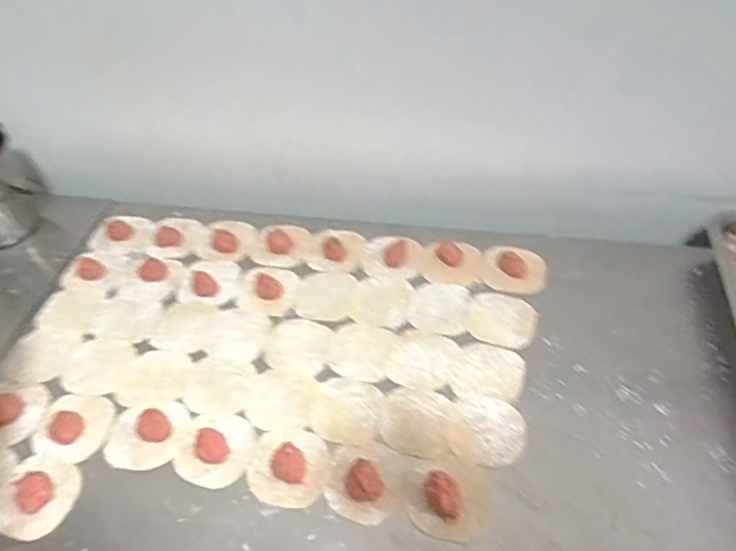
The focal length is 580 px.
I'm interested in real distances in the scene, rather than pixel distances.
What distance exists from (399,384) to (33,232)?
2.038ft

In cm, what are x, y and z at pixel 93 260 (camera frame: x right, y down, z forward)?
(-37.6, -2.1, 79.9)

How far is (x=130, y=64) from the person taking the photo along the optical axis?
83.5cm

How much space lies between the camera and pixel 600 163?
79.5 centimetres

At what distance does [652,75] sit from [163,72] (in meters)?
0.663

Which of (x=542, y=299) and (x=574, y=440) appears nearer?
(x=574, y=440)

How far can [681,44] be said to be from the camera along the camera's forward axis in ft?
1.716

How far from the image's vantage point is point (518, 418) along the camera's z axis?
2.012 feet

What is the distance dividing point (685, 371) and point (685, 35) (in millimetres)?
347

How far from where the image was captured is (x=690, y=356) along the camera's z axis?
64.7 centimetres

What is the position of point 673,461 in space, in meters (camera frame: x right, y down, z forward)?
(0.300, 0.183, 0.573)

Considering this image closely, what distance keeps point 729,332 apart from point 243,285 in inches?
22.82

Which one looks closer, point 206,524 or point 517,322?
point 206,524

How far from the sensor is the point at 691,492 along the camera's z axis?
55.2 centimetres

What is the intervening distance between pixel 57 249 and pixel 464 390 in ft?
2.200

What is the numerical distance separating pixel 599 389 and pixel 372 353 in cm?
25.3

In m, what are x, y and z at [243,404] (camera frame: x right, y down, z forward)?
(-0.137, 0.143, 0.643)

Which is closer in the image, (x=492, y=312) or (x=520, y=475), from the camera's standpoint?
(x=520, y=475)

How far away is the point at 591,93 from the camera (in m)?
0.686

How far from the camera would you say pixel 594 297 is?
0.712 m

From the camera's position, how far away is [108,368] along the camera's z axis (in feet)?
2.242
